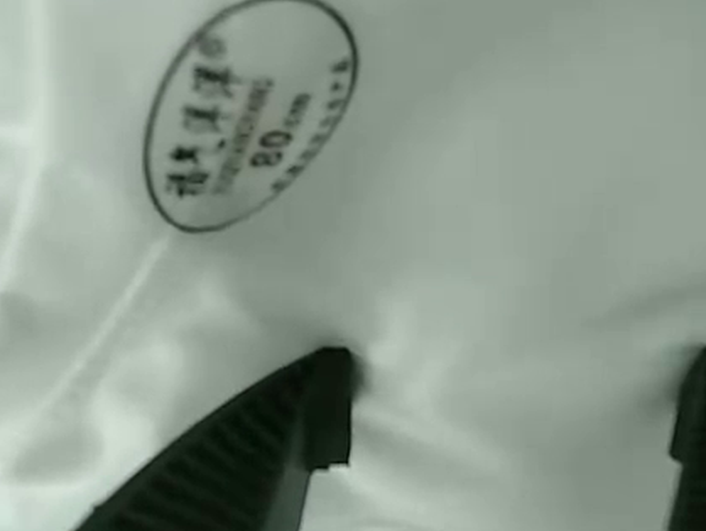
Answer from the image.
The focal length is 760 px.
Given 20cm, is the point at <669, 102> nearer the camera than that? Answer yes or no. Yes
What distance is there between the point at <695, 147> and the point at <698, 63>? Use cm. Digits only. 1.2
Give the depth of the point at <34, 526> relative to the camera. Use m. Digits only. 0.136
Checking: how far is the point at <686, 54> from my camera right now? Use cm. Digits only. 9.6
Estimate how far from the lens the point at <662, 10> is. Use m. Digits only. 0.093
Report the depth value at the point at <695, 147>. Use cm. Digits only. 10.1
